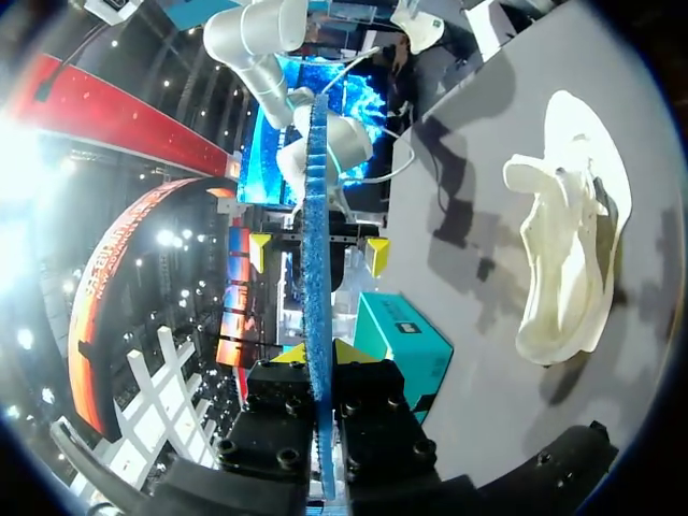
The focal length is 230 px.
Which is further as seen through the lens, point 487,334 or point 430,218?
point 430,218

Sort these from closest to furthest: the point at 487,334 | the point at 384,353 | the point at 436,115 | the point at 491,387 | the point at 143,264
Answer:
the point at 491,387 → the point at 487,334 → the point at 436,115 → the point at 384,353 → the point at 143,264

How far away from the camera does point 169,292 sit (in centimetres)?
458.7

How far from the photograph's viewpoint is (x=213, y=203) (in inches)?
227.09

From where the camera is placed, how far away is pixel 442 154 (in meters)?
0.508

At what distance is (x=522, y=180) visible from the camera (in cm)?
12.5

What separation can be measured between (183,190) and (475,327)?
5999 mm

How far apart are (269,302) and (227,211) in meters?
3.048

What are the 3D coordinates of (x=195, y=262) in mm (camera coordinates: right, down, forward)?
(-3947, 150, 5469)

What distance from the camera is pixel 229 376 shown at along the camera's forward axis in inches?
262.90

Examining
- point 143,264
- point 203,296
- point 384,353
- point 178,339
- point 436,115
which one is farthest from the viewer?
point 203,296

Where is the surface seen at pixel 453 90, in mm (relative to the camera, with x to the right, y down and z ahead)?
(297, -426, 409)

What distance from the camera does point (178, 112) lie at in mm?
3560

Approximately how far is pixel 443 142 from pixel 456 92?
0.147 meters

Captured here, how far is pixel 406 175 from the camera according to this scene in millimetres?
764

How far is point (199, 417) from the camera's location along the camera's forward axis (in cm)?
470.4

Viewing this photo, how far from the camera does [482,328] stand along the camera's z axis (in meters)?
0.328

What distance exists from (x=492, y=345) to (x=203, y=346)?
24.964ft

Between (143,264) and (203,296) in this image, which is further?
(203,296)

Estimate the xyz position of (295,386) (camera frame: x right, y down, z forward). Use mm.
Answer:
(-13, 41, 63)

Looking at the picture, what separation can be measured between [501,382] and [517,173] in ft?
1.024

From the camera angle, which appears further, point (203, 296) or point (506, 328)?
point (203, 296)

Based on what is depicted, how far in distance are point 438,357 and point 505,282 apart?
0.209 m
